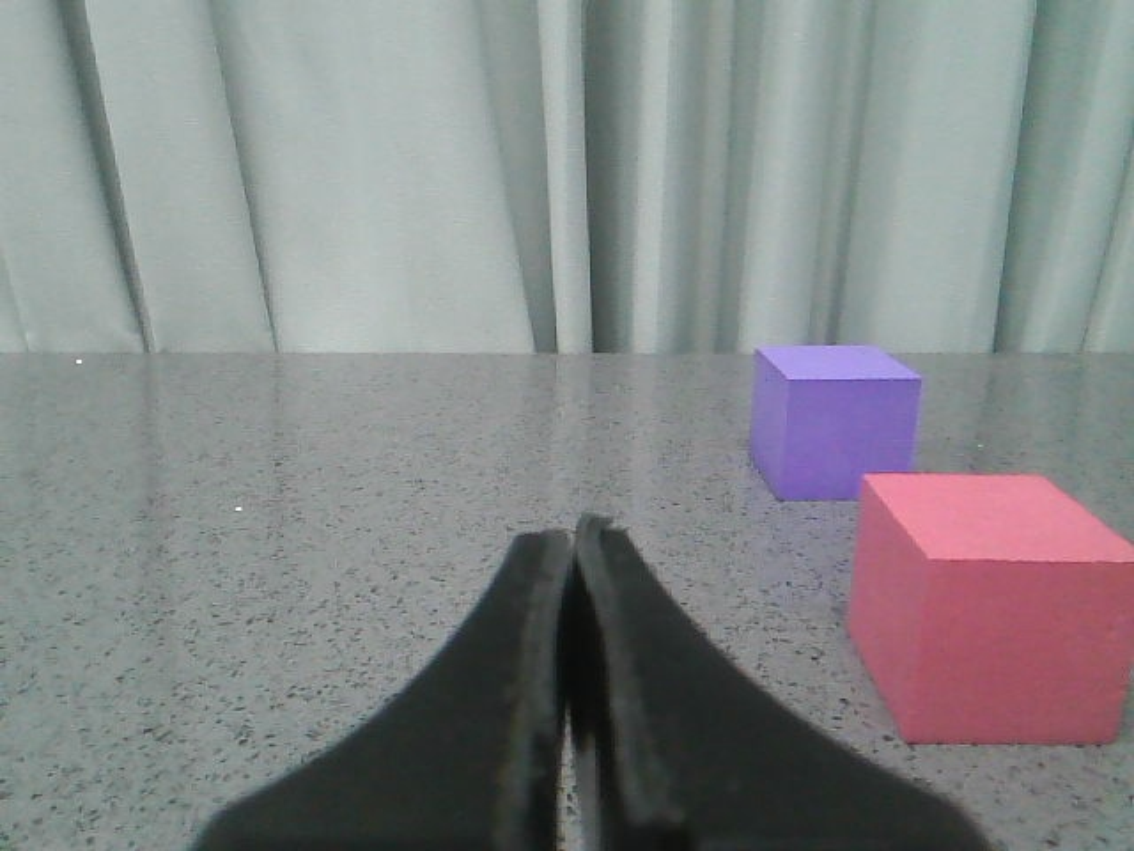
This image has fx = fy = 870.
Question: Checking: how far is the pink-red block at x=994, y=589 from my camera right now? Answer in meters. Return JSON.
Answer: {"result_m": 0.237}

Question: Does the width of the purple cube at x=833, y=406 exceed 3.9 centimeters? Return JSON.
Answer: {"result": true}

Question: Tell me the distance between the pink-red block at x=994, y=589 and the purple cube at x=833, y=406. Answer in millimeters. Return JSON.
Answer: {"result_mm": 166}

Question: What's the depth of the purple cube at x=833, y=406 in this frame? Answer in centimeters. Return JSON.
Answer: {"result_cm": 39.7}

